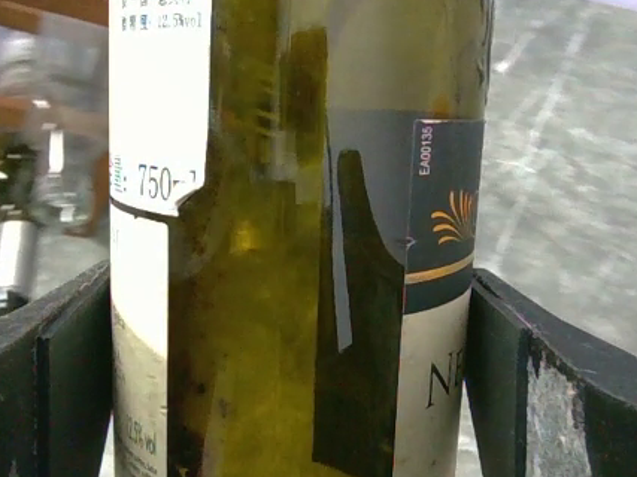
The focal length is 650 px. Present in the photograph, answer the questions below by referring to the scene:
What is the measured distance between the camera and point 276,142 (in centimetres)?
9.7

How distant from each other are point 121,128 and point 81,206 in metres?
0.286

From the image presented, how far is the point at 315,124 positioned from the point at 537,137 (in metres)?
0.399

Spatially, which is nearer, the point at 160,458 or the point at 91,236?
the point at 160,458

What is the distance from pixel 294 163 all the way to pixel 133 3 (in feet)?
0.126

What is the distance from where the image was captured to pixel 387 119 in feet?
0.327

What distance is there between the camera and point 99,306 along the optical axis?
0.405 ft

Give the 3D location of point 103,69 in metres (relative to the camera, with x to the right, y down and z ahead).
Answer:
(-0.137, -0.108, 0.406)

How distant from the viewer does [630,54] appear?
0.472 metres

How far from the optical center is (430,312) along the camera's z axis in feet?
0.359

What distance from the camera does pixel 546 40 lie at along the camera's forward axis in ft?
1.651

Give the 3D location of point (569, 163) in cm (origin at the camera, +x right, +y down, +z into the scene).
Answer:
(17.3, -5.2, 44.2)

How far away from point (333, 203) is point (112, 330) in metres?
0.056

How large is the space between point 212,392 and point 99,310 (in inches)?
1.29

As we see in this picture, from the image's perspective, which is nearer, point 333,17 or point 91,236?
point 333,17

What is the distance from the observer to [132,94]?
0.107 metres

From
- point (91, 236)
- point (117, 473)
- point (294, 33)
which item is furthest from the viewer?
point (91, 236)

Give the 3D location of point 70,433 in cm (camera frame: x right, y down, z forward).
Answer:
(-4.2, 3.3, 11.0)

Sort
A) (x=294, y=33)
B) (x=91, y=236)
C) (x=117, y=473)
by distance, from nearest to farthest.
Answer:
(x=294, y=33)
(x=117, y=473)
(x=91, y=236)

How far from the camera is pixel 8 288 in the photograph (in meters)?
0.415

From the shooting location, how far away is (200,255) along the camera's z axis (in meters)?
0.102

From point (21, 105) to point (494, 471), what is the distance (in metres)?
0.407
